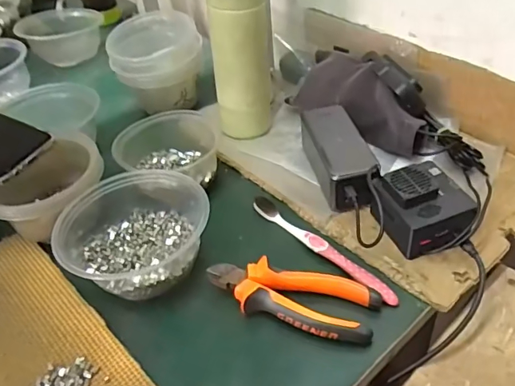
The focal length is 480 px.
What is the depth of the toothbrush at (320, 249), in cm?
47.1
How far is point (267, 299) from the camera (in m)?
0.410
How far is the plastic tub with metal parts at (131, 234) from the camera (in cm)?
46.8
